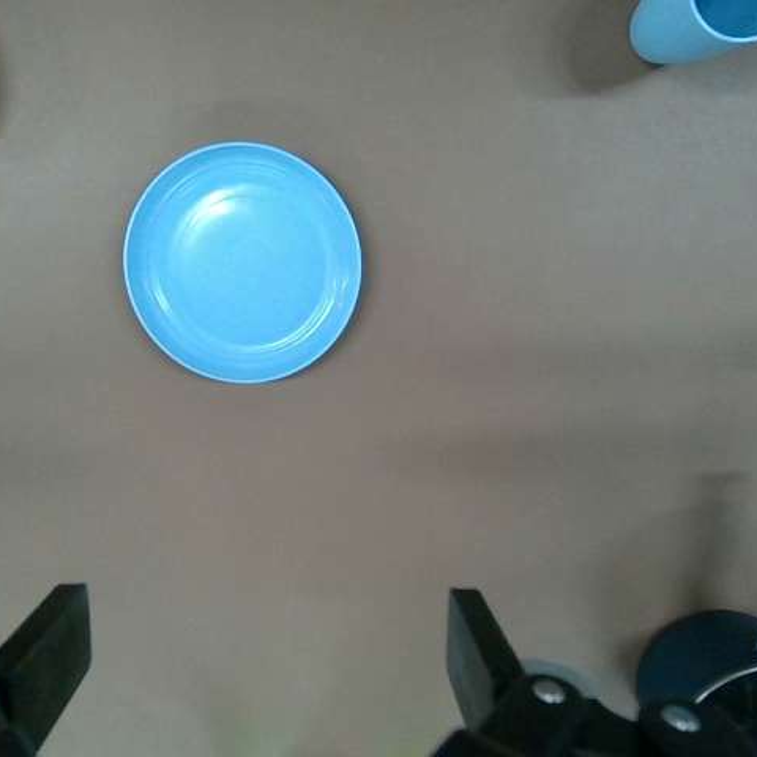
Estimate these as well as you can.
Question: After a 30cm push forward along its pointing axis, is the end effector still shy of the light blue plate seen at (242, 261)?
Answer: yes

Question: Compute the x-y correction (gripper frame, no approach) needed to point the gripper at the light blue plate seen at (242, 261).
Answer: left 4.8cm; up 12.0cm

